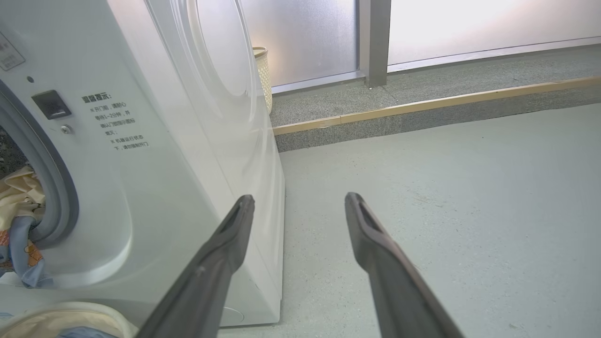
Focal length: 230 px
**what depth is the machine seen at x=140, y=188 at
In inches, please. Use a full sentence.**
The machine seen at x=140, y=188 is at a depth of 8.6 inches.

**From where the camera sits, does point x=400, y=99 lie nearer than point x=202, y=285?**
Nope.

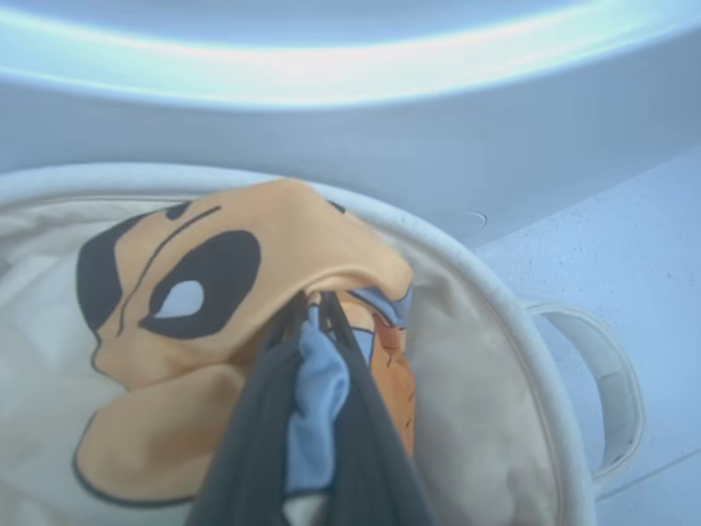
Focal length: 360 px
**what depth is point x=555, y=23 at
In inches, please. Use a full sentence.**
Point x=555, y=23 is at a depth of 5.1 inches.

